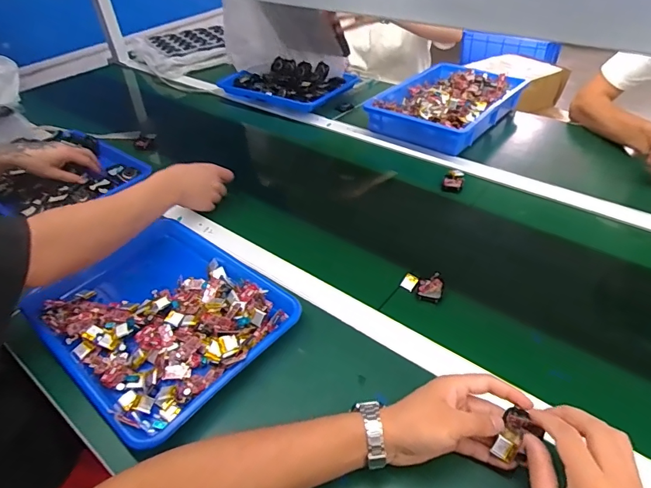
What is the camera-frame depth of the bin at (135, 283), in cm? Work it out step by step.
Edge pixels: (112, 428), (274, 282)
Actual size across the view: about 30.3 cm
Apparent size = sqrt((274 - 112)^2 + (428 - 282)^2) = 218 px
Focal length: about 430 px
Depth = focal length * actual size / apparent size = 430 * 30.3 / 218 = 59.8 cm
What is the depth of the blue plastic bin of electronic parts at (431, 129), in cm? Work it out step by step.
Edge pixels: (367, 128), (528, 82)
Actual size across the view: about 39.4 cm
Apparent size = sqrt((528 - 367)^2 + (128 - 82)^2) = 167 px
Depth = focal length * actual size / apparent size = 430 * 39.4 / 167 = 101.4 cm
